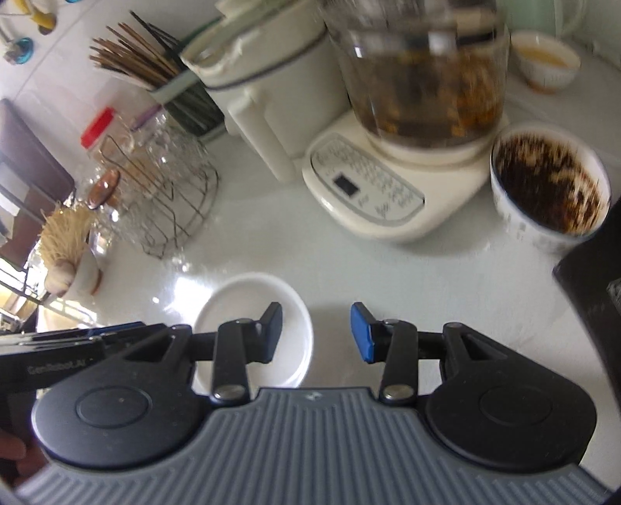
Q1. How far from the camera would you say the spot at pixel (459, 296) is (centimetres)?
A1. 22.1 centimetres

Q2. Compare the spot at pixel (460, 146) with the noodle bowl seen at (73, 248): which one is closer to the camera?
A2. the spot at pixel (460, 146)

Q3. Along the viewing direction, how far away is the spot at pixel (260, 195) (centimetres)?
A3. 35.6 centimetres

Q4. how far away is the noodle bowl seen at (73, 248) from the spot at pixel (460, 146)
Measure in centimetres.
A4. 54.3 centimetres

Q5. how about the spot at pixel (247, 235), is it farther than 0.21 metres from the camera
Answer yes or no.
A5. yes

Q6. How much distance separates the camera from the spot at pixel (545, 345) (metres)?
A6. 0.173 metres

